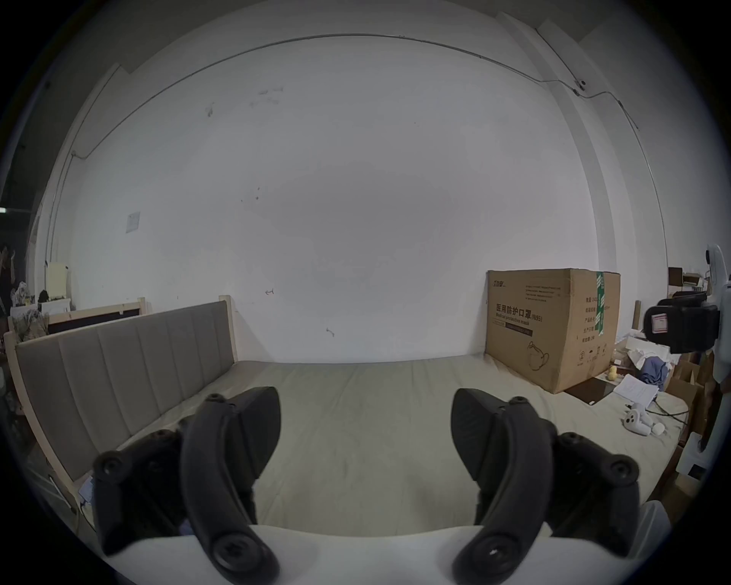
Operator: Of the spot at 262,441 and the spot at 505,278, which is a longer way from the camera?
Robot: spot at 505,278
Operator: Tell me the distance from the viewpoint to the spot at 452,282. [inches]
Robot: 45.9
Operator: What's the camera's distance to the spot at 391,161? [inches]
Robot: 43.3
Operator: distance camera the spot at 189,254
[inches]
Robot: 42.3
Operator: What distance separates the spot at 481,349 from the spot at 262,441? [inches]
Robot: 54.7
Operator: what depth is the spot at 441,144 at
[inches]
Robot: 43.1
